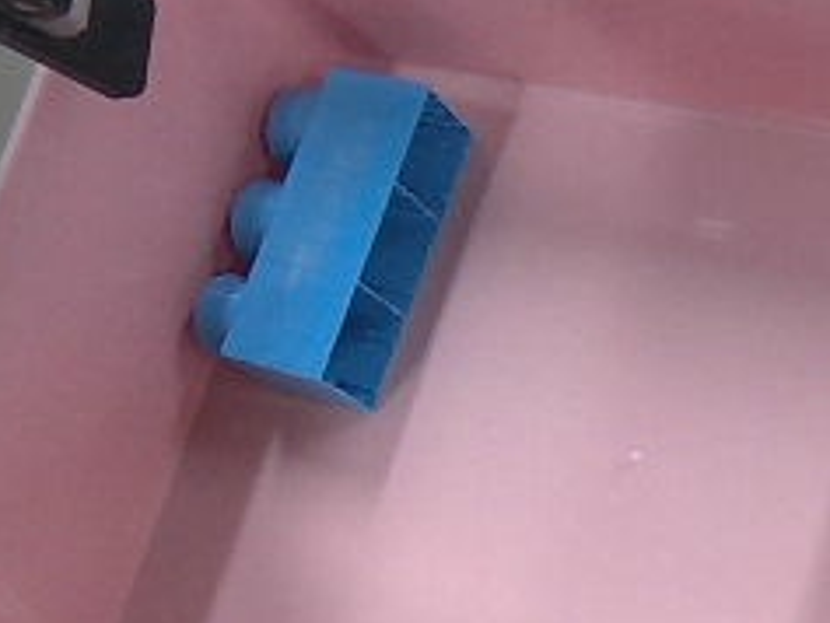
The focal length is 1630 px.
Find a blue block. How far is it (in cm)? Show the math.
Pixel: (337, 243)
Endpoints: (278, 379), (390, 77)
Size in pixels = √((390 − 278)² + (379 − 77)²) = 322 px
Actual size ≈ 9.6 cm
Distance from the camera = focal length × actual size ÷ size in pixels = 1630 × 9.6 ÷ 322 = 48.6 cm
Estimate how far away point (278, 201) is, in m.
0.487
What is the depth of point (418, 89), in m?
0.480
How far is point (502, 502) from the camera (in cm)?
47.6
